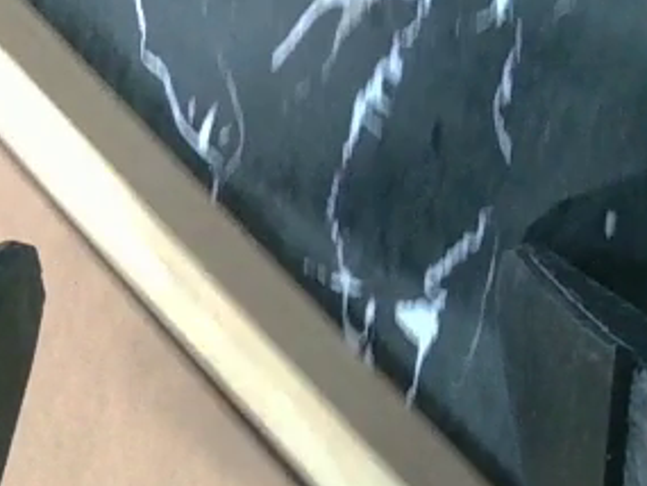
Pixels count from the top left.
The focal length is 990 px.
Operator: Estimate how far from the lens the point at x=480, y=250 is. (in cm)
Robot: 15.7 cm
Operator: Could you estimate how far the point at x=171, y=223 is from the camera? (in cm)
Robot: 17.7 cm
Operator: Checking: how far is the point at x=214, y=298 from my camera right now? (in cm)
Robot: 17.4 cm
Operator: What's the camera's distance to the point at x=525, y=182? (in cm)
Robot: 14.8 cm
